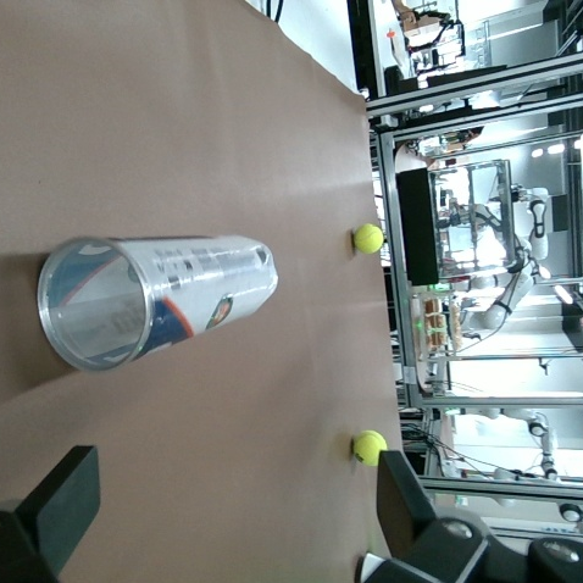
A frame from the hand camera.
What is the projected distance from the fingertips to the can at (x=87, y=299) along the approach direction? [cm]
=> Around 13.6 centimetres forward.
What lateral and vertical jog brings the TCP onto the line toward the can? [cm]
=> You'd go 10.3 centimetres left and 5.0 centimetres up.
